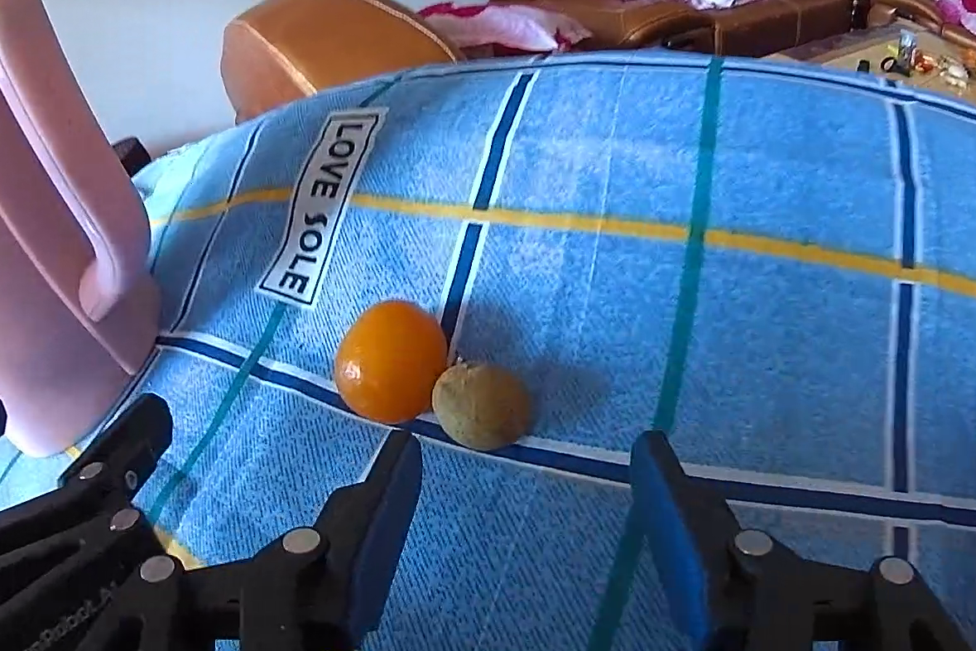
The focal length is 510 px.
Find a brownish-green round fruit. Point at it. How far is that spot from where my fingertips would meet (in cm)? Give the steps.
Where the fingertips would meet: at (526, 450), depth ≈ 12.9 cm
Brownish-green round fruit: at (482, 403), depth ≈ 14.2 cm
Forward = object depth - fingertip depth = 14.2 - 12.9 = 1.3 cm
Right of the fingertips ≈ -1.2 cm
Down from the fingertips ≈ -1.0 cm
Total distance = sqrt(forward^2 + right^2 + down^2) = sqrt(1.3^2 + (-1.2)^2 + (-1.0)^2) = 2.0 cm
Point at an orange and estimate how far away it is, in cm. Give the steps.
Pixel: (390, 362)
Edge pixels: (366, 418), (414, 305)
Span in pixels = sqrt((414 - 366)^2 + (418 - 305)^2) = 123 px
Physical span ≈ 3.9 cm
Depth = focal length * physical span / span in pixels = 510 * 3.9 / 123 = 16.2 cm
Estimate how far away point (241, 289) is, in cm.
21.2
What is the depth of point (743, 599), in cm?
6.4
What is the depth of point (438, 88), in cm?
22.0
